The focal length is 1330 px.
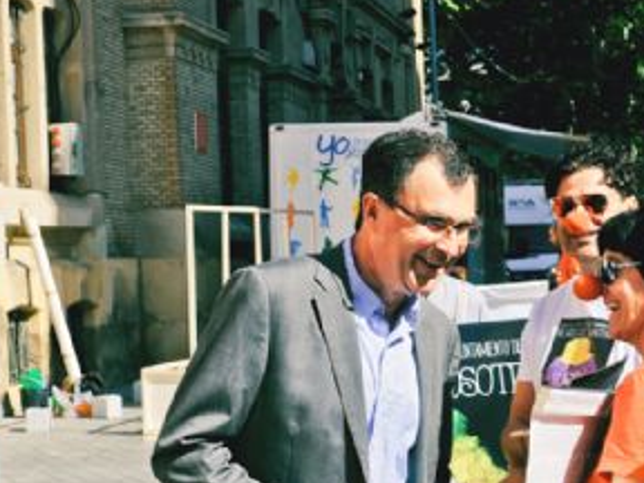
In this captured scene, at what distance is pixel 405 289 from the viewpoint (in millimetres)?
3121

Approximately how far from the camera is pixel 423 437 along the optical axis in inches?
125

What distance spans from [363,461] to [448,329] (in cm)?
54

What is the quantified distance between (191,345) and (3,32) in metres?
4.69

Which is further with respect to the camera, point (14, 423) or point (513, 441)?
point (14, 423)

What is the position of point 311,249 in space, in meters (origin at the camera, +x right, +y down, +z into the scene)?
(-0.09, 0.07, 12.57)

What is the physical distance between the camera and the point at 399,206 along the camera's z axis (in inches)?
121

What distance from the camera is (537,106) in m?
38.5

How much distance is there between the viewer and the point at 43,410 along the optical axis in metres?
13.9

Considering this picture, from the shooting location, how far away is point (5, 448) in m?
12.6

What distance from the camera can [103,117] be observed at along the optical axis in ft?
60.6

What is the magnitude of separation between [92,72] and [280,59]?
24.3 ft

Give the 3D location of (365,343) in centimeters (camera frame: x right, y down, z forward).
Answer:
(10, 24, 315)

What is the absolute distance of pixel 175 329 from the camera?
737 inches

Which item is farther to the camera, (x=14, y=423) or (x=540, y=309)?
(x=14, y=423)

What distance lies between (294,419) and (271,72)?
69.5 feet

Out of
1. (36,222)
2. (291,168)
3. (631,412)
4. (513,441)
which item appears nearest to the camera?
(631,412)

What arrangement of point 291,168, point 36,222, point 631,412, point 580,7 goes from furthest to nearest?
point 580,7
point 36,222
point 291,168
point 631,412

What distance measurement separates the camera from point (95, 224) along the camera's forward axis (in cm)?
1809

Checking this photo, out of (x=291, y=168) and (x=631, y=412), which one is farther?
(x=291, y=168)

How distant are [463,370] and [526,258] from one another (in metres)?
29.9

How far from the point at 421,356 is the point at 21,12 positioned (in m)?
15.1

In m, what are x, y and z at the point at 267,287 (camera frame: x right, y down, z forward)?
(-0.12, 0.10, 2.99)
